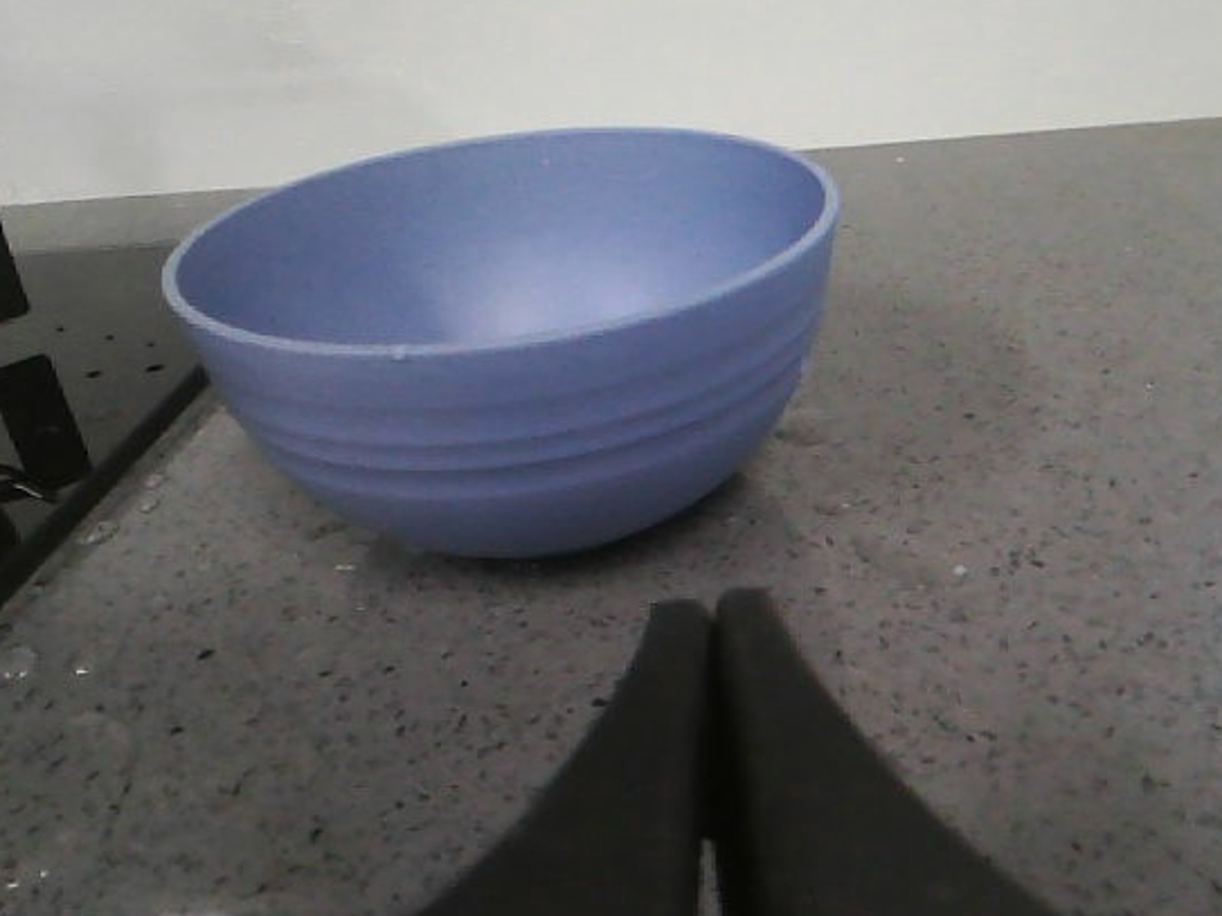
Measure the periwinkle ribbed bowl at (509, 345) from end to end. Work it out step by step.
True size ≈ 12.0 cm
Edges: (217, 383), (820, 308)
Apparent size = √((820 - 217)² + (383 - 308)²) = 608 px
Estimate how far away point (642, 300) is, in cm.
32.5
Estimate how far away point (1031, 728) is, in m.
0.201
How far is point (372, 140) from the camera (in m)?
0.573
